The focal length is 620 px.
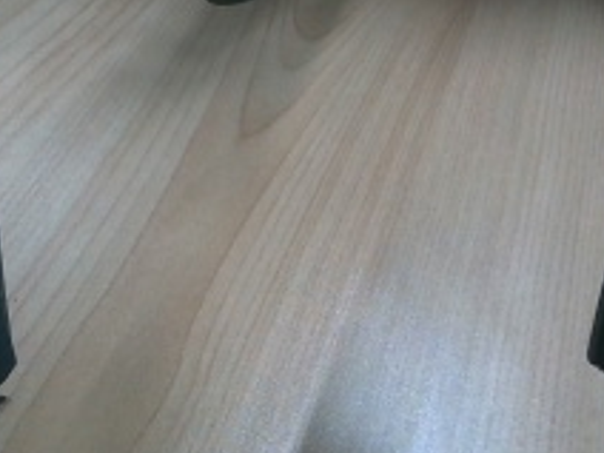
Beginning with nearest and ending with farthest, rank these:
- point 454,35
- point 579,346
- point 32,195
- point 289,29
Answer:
1. point 32,195
2. point 579,346
3. point 289,29
4. point 454,35

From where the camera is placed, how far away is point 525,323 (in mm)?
157

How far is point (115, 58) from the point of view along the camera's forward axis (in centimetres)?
16.6

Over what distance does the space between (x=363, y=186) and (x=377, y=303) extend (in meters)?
0.034

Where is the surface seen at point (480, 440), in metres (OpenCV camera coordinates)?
(0.038, 0.046, 0.137)

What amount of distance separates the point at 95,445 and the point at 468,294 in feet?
0.309

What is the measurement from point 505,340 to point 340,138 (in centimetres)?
6.7

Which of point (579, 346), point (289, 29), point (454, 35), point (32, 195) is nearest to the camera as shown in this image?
point (32, 195)

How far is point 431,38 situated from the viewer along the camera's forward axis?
0.207 meters

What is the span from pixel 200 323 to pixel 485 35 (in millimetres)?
146

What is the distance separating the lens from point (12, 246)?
13.0 cm

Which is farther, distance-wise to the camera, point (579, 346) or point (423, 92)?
point (423, 92)

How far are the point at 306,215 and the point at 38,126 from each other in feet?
0.231

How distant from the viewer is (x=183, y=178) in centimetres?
15.1

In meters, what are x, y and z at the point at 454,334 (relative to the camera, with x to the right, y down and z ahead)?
(0.035, 0.025, 0.150)

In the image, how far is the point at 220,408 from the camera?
0.409ft

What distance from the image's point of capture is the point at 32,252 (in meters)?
0.130

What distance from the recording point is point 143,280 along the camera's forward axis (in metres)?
0.134

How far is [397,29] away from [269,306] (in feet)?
0.367

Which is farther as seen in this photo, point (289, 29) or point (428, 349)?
point (289, 29)

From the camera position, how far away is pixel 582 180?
0.190m

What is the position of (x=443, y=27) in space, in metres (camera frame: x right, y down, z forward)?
(0.047, -0.067, 0.212)

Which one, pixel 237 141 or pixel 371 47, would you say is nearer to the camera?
pixel 237 141
